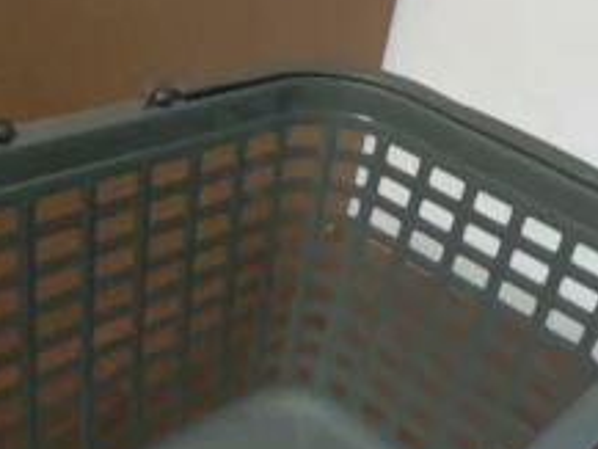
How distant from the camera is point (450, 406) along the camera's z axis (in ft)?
1.93

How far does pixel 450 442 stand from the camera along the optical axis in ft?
1.95

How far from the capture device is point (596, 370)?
1.631 ft

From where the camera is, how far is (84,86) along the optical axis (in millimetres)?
627

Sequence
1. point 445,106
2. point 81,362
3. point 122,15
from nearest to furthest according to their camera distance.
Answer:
1. point 81,362
2. point 445,106
3. point 122,15

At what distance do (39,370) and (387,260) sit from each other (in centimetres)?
23.0

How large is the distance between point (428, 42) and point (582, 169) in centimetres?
37.4

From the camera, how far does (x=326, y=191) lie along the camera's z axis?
1.976 ft

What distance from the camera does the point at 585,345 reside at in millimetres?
504

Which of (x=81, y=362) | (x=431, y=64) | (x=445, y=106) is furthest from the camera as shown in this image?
(x=431, y=64)

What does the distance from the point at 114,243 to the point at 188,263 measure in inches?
2.48

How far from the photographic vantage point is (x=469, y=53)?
2.699ft

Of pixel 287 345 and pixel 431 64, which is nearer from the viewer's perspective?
pixel 287 345

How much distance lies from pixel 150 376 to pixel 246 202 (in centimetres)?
12.3

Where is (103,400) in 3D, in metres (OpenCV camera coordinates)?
(-0.114, 0.104, 0.541)

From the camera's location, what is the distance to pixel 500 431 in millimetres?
561

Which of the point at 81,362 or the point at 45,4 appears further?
the point at 45,4

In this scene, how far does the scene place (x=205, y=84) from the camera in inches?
20.31

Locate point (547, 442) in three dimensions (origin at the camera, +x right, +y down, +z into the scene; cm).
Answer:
(8.6, 7.5, 30.0)

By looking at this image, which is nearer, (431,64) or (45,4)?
(45,4)

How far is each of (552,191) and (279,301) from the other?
0.712ft

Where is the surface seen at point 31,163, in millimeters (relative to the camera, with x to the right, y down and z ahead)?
(-124, -28, 436)

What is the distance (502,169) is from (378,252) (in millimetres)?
110
